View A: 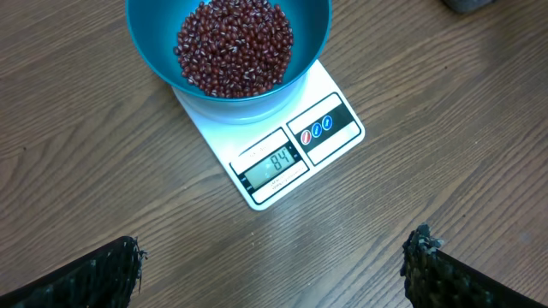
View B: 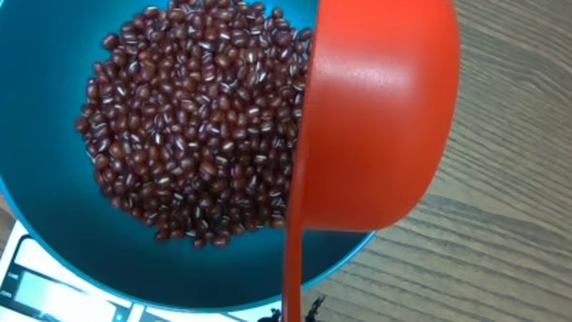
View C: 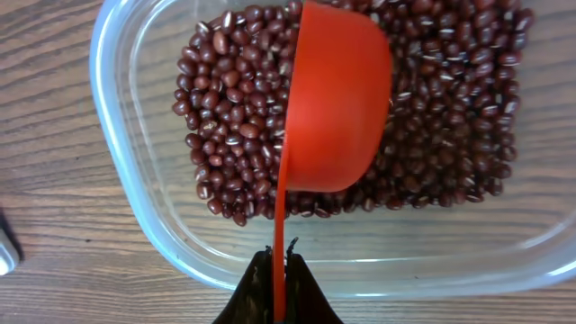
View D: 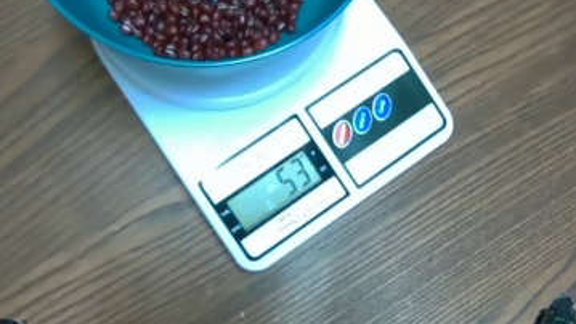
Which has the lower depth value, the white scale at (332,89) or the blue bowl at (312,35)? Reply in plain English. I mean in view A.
The white scale at (332,89) and the blue bowl at (312,35) differ in depth, and the closer of them is the blue bowl.
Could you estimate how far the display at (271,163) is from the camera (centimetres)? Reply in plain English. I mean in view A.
The display at (271,163) is at a depth of 29cm.
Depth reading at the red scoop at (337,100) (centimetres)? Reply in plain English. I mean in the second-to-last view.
From where the picture was taken, the red scoop at (337,100) is about 9cm away.
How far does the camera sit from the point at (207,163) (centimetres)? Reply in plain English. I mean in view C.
Along the camera's viewing axis, the point at (207,163) is 13cm out.
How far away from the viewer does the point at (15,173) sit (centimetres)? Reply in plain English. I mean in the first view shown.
Along the camera's viewing axis, the point at (15,173) is 29cm out.
